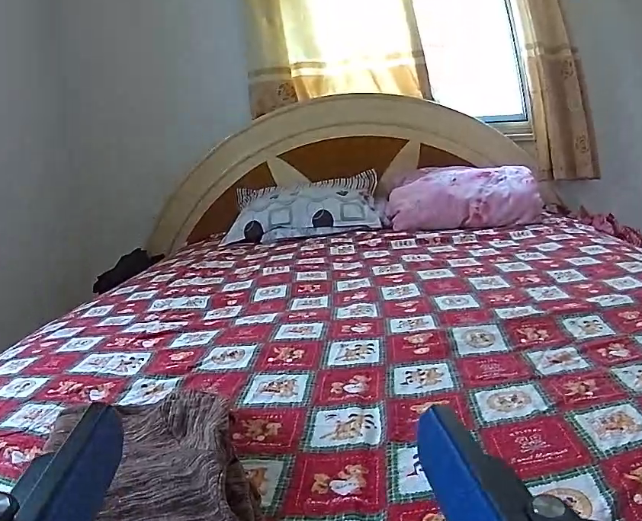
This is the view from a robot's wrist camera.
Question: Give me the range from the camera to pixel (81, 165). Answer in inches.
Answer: The depth is 82.4 inches.

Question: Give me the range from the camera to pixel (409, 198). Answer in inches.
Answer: The depth is 63.9 inches.

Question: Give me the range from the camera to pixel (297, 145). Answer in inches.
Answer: The depth is 76.2 inches.

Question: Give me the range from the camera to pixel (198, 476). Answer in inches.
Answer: The depth is 14.0 inches.

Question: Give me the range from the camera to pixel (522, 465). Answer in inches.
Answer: The depth is 13.7 inches.

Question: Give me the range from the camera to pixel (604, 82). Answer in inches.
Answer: The depth is 69.0 inches.

